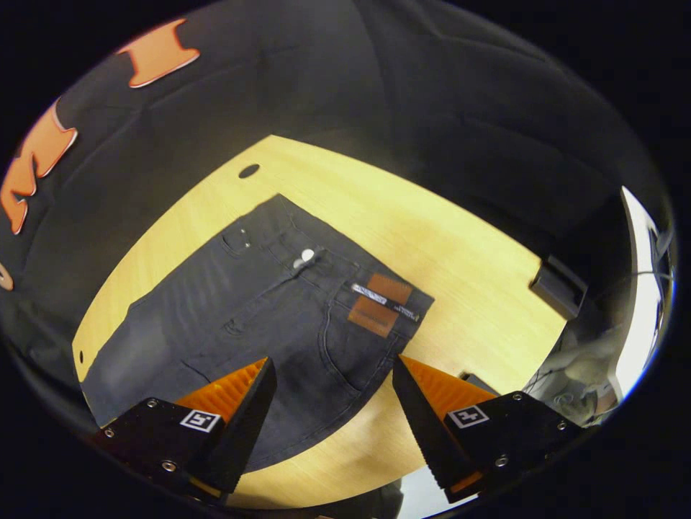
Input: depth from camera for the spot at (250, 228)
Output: Roughly 0.334 m from the viewpoint.
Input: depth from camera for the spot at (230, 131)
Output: Roughly 0.452 m from the viewpoint.
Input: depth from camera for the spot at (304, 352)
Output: Roughly 0.210 m from the viewpoint.
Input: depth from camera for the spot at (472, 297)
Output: Roughly 0.234 m from the viewpoint.
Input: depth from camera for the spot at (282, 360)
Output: Roughly 0.208 m from the viewpoint.
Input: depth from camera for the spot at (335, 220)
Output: Roughly 0.331 m from the viewpoint.
